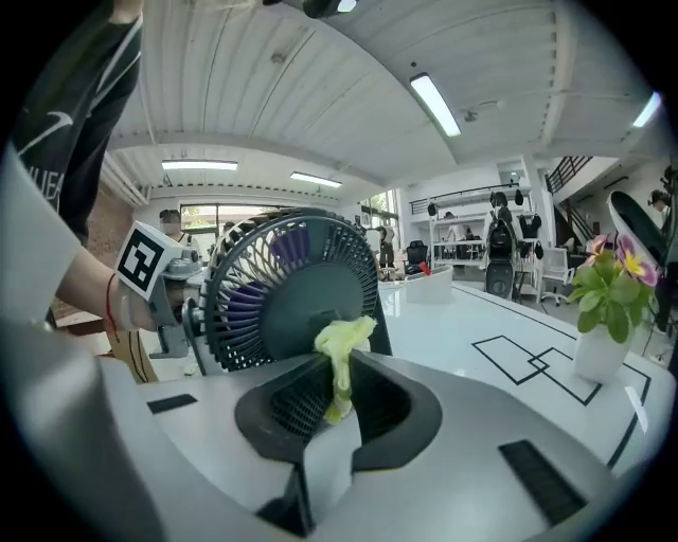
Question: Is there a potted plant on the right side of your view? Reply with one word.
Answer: Yes

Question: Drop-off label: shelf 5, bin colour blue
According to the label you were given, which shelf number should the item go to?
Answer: The item should go to shelf 5.

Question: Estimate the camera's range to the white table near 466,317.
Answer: I'd say 0.9 feet.

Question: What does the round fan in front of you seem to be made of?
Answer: The fan seems to be made of dark plastic.

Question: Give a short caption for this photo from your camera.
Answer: Gripper holding a cloth by a desk fan

